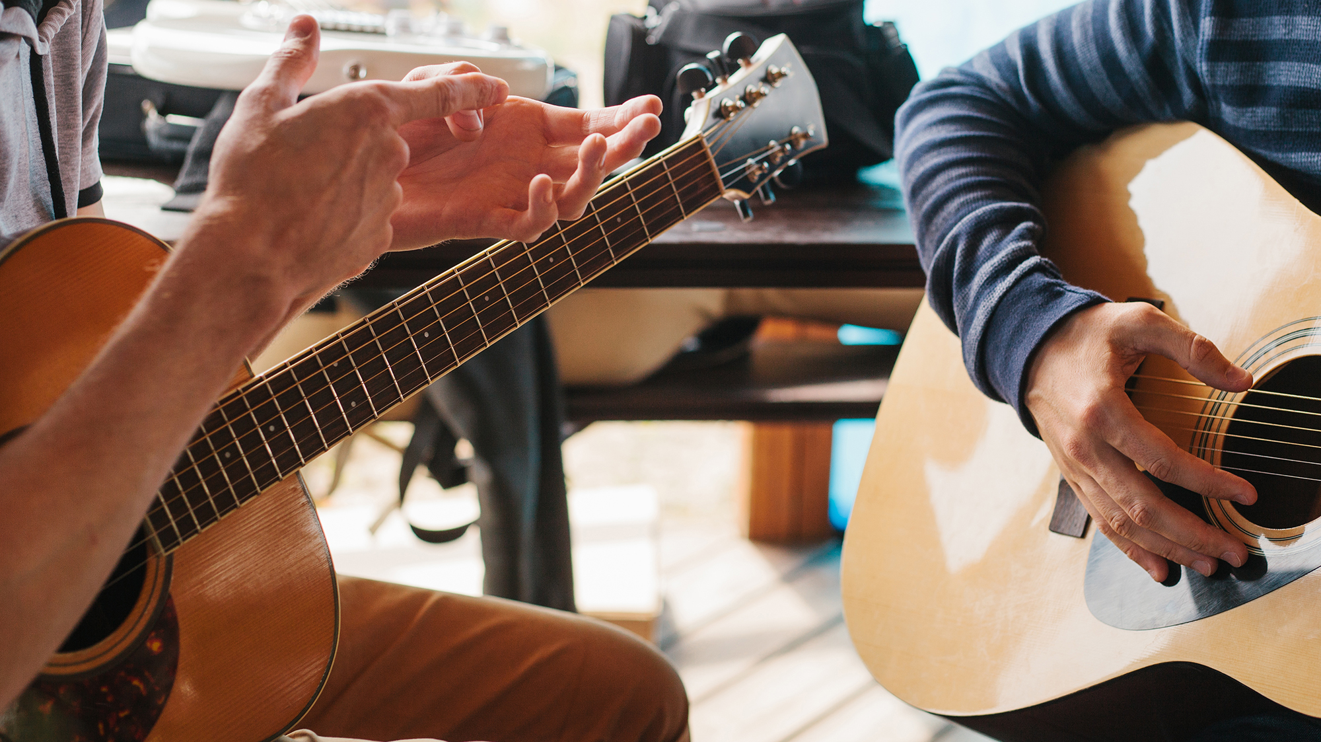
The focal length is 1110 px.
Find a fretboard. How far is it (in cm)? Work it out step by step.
Location: (416, 343)
Opposite edges: (146, 514), (709, 157)
Size in pixels = √((709 − 146)² + (514 − 157)²) = 667 px
Physical size ≈ 45.0 cm
Distance from the camera = focal length × physical size ÷ size in pixels = 1110 × 45.0 ÷ 667 = 74.9 cm
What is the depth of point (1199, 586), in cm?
78.4
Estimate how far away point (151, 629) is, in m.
0.683
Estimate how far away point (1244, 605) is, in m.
0.758
